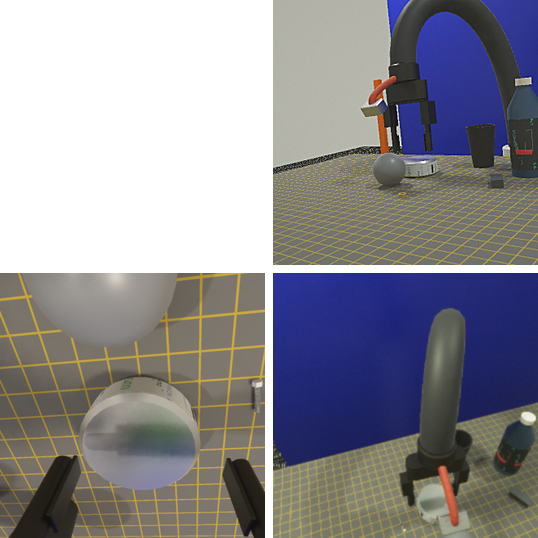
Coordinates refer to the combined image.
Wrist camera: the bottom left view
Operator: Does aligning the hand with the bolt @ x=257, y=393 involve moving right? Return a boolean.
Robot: true
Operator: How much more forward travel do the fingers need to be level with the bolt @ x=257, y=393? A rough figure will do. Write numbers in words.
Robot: five centimetres
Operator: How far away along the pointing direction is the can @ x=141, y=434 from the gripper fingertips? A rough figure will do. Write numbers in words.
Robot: two centimetres
